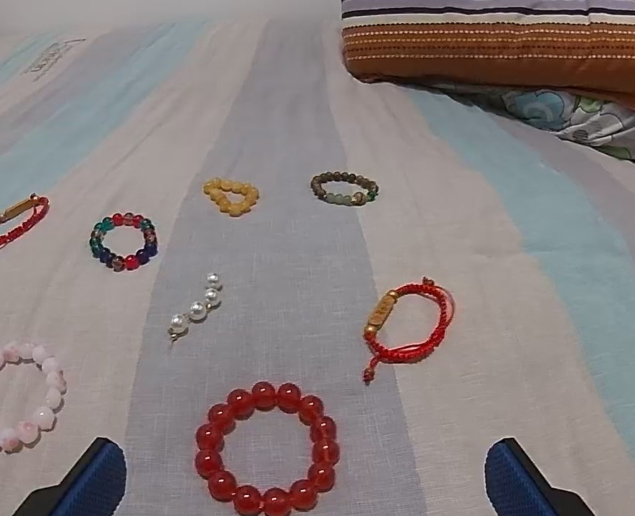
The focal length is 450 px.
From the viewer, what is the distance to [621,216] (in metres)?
0.446

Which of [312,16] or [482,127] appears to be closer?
[482,127]

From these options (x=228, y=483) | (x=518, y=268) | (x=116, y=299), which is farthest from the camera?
(x=518, y=268)

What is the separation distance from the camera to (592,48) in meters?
0.593

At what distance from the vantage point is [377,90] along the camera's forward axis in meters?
0.777

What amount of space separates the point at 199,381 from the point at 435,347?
0.140m

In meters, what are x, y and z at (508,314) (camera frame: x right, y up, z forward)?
(0.135, -0.037, 0.292)

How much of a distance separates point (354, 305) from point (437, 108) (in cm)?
54.8

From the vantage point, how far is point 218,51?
0.891 m

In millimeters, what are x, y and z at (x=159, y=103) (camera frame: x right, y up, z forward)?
(-239, 244, 628)

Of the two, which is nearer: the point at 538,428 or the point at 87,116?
the point at 538,428

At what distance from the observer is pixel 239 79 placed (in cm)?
75.3

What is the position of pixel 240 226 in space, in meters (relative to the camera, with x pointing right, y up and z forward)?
(-0.060, 0.025, 0.347)

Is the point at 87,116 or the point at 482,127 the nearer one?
the point at 87,116

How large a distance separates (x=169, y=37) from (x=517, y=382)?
1094 millimetres

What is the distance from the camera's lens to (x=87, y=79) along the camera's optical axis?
0.759 metres

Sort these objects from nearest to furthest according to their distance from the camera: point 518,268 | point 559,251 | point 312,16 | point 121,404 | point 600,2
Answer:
point 121,404 → point 518,268 → point 559,251 → point 600,2 → point 312,16

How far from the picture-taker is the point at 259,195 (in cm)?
38.9

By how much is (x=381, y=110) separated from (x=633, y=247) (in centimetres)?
42.3

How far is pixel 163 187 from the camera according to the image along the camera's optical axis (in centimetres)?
39.1

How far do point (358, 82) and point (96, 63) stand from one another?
1.883 ft

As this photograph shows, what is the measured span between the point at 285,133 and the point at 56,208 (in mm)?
284

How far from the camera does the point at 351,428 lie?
0.701 feet
